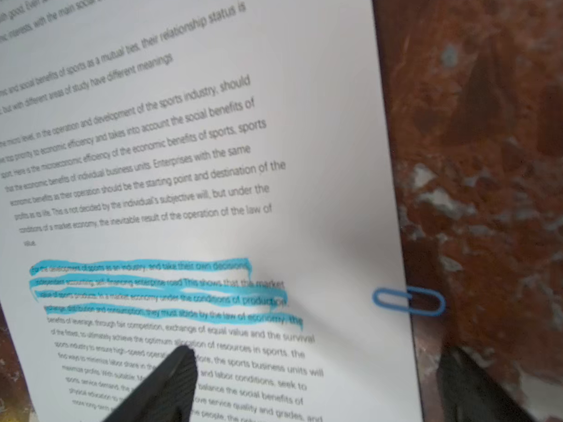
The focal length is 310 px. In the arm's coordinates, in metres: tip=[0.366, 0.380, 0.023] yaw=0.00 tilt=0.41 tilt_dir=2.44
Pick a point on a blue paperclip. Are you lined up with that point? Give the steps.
Blue paperclip: pixel (412, 289)
Where the gripper would land: (329, 333)
Offset right in the picture: about 0.027 m
Offset up in the picture: about 0.020 m
Picture right, in the arm's axes = (cos(yaw), sin(yaw)) = (cos(0.00), sin(0.00)) = (1.000, 0.000)
Picture up, in the arm's axes = (-sin(yaw), cos(yaw)) = (0.000, 1.000)
Move = offset right * picture right + offset up * picture up = 0.027 * (1.000, 0.000) + 0.020 * (0.000, 1.000) = (0.027, 0.020) m
New position = tip + move = (0.366, 0.380) + (0.027, 0.020) = (0.393, 0.400) m
Distance to move = sqrt(0.027^2 + 0.020^2) = 0.034 m
Lined up (within 0.02 m)? 0.034 >= 0.02, so no
